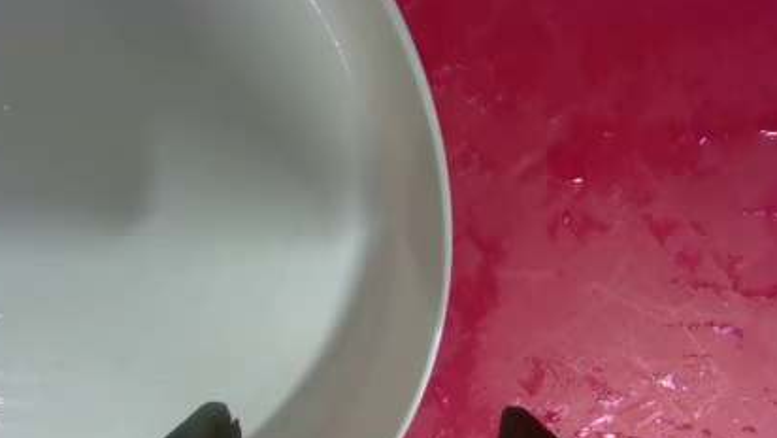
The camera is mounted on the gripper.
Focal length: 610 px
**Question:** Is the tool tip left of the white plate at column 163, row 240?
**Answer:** No

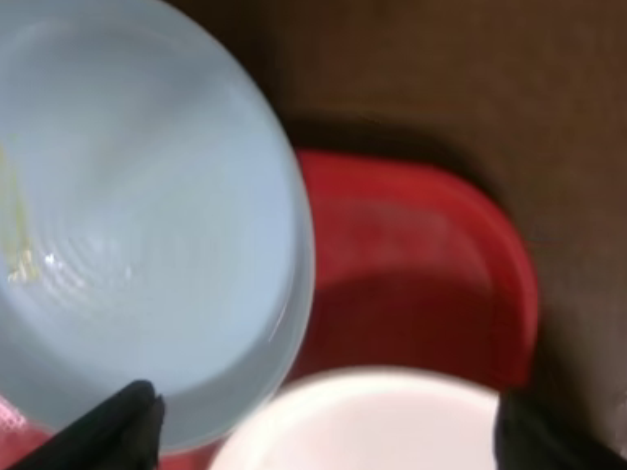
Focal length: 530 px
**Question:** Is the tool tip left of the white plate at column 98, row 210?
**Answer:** No

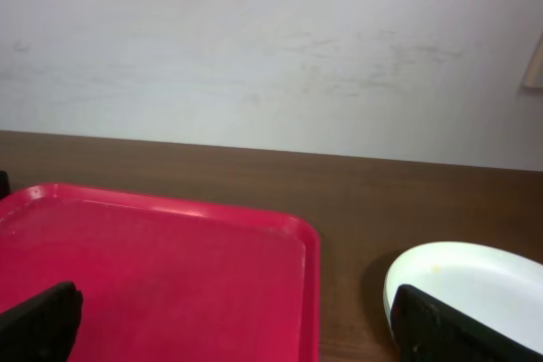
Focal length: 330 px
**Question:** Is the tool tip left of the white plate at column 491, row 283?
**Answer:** Yes

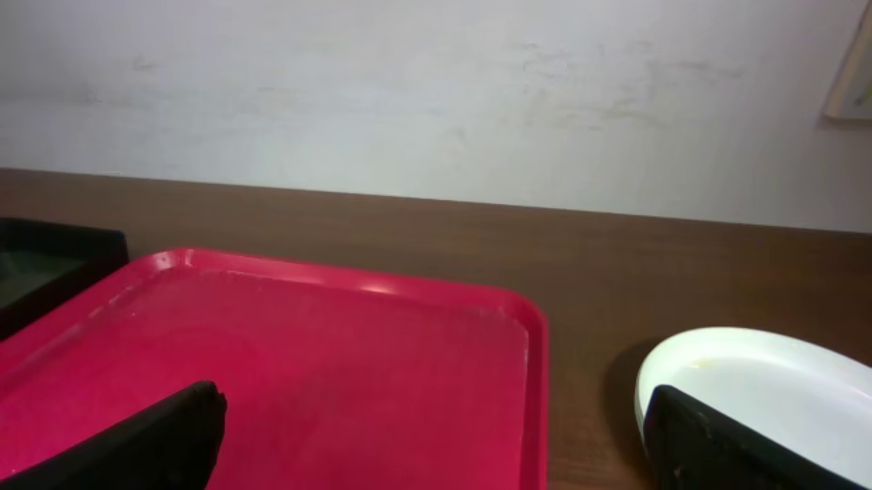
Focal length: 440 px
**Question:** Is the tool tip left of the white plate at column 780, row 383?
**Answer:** Yes

